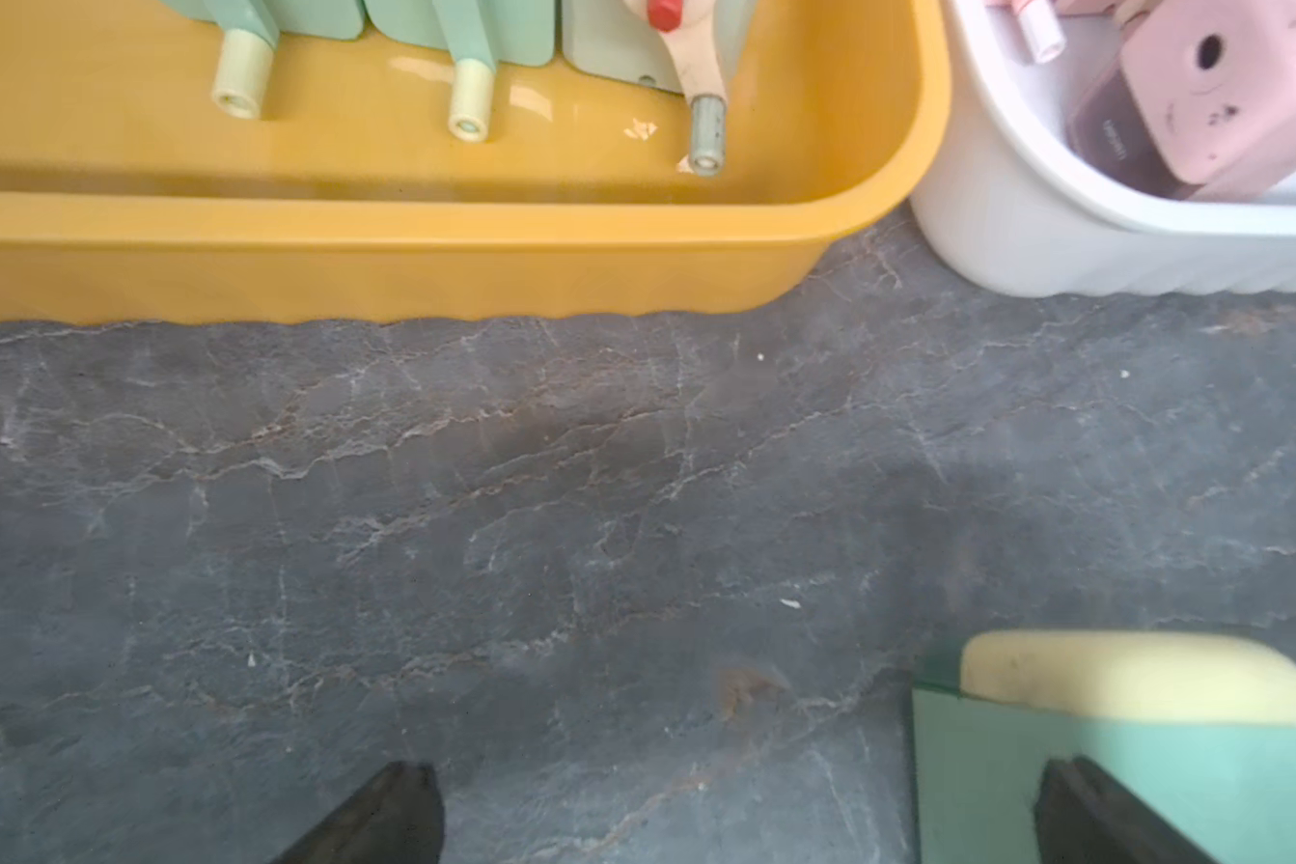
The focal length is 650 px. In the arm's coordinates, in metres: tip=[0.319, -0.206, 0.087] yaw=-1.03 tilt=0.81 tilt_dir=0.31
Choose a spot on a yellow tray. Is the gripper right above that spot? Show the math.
Yellow tray: at (49, 73)
Going straight down, the gripper lands at: (664, 724)
Gap right in the picture ≈ -0.177 m
Gap up in the picture ≈ 0.162 m
Picture right, in the arm's axes = (cos(yaw), sin(yaw)) = (cos(-1.03), sin(-1.03)) = (0.515, -0.857)
Picture up, in the arm's axes = (-sin(yaw), cos(yaw)) = (0.857, 0.515)
Move = gap right × picture right + gap up × picture up = -0.177 × (0.515, -0.857) + 0.162 × (0.857, 0.515) = (0.048, 0.235) m
Target = tip + move = (0.319, -0.206) + (0.048, 0.235) = (0.367, 0.029) m
Distance to move = √(0.048² + 0.235²) = 0.240 m
Lined up (within 0.02 m)? 0.240 ≥ 0.02, so no
